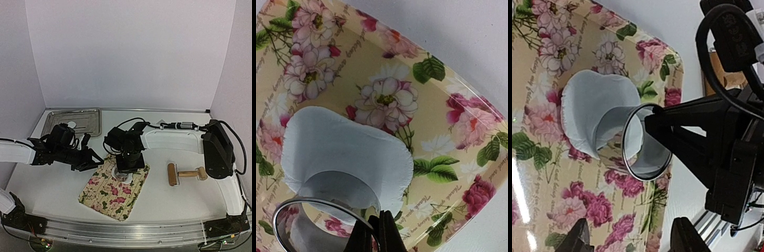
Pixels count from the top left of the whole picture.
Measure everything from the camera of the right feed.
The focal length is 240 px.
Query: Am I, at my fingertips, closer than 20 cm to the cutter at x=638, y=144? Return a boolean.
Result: True
